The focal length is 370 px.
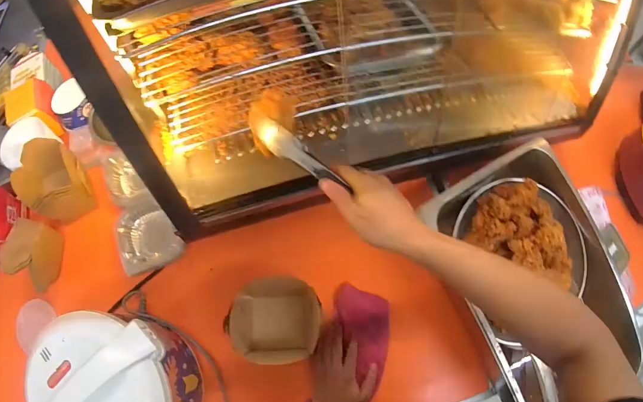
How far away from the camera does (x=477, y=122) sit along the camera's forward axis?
0.623m

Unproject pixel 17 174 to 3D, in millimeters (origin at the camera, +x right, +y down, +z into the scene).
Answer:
(-562, -71, 518)

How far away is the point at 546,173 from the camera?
24.58 inches

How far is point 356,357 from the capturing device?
58.5 centimetres

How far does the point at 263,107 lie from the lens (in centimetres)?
47.9

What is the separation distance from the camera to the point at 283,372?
23.65 inches

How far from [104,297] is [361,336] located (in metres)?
0.526

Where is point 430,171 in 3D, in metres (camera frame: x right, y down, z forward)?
(0.218, -0.062, 0.714)

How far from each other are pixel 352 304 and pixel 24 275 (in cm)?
73.5

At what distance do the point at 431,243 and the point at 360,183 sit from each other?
0.112 m

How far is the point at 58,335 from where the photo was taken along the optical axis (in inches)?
15.28

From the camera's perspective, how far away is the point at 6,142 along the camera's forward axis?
1.952ft

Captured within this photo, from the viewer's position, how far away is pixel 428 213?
0.547 meters

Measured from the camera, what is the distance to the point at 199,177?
0.582 meters

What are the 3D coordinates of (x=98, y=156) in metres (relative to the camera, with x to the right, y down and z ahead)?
(-0.482, -0.113, 0.701)
